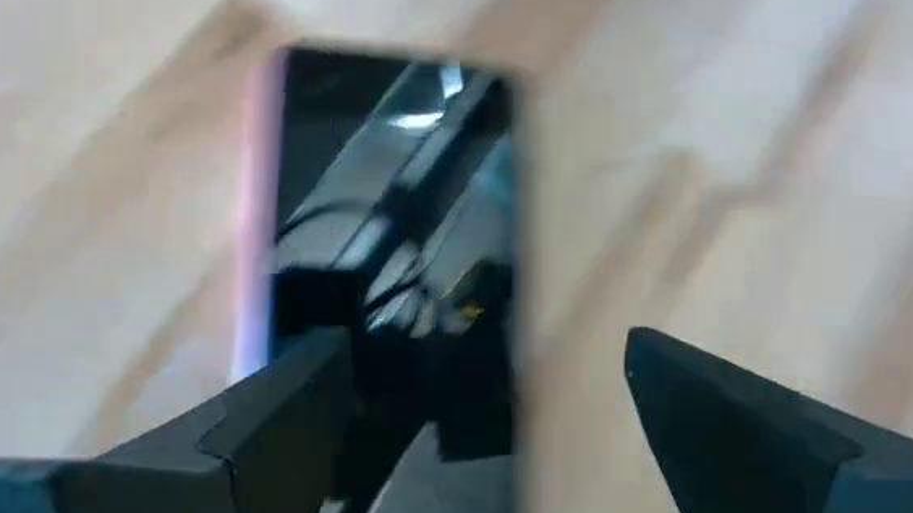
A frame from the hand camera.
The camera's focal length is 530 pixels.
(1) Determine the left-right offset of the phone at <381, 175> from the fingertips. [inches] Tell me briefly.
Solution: Best guess: 1.0 in to the left.
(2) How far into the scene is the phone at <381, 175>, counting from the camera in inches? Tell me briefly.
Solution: The camera is 5.5 in from the phone at <381, 175>.
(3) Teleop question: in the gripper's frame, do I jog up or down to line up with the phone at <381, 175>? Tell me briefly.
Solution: The gripper should go up.
